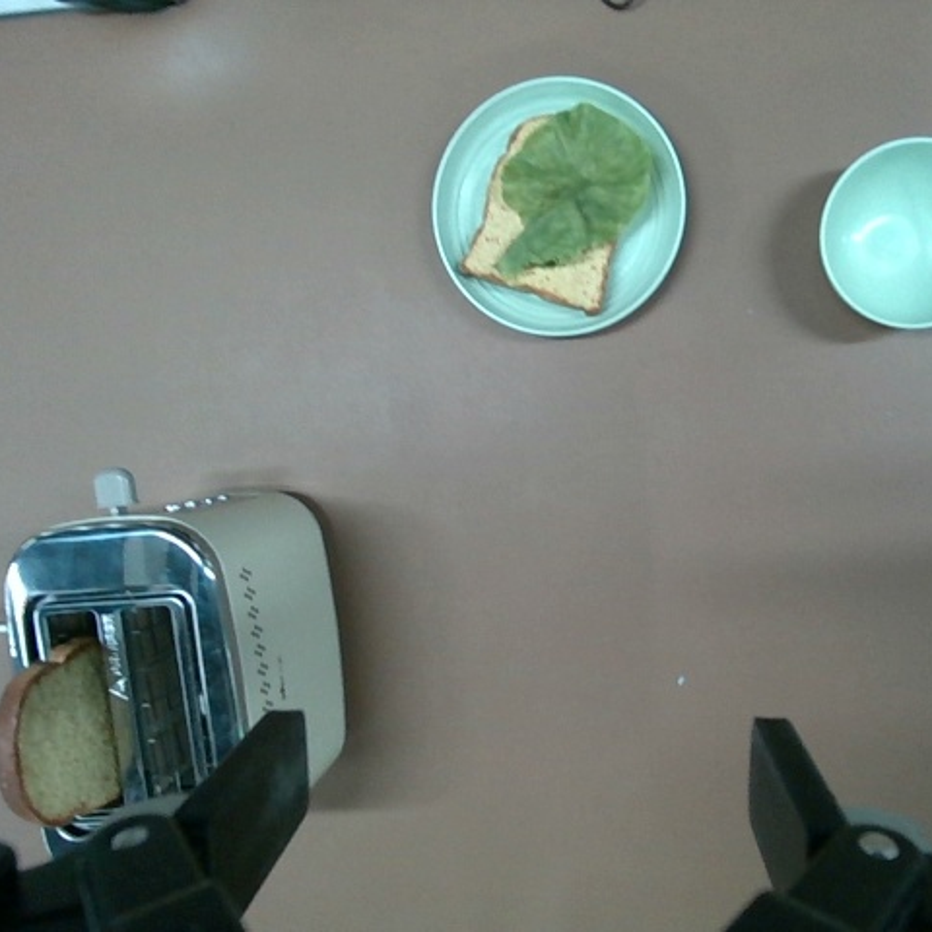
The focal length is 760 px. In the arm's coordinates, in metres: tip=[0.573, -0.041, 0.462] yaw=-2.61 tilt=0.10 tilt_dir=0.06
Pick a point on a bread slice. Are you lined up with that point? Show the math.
Bread slice: pixel (55, 752)
Where the gripper would land: (613, 524)
Gap right in the picture ≈ -0.342 m
Gap up in the picture ≈ -0.118 m
Picture right, in the arm's axes = (cos(yaw), sin(yaw)) = (cos(-2.61), sin(-2.61)) = (-0.862, -0.507)
Picture up, in the arm's axes = (-sin(yaw), cos(yaw)) = (0.507, -0.862)
Move = gap right × picture right + gap up × picture up = -0.342 × (-0.862, -0.507) + (-0.118) × (0.507, -0.862) = (0.235, 0.275) m
New position = tip + move = (0.573, -0.041) + (0.235, 0.275) = (0.808, 0.234) m
Length of the move = √(0.235² + 0.275²) = 0.362 m
Lined up (within 0.02 m)? 0.362 ≥ 0.02, so no
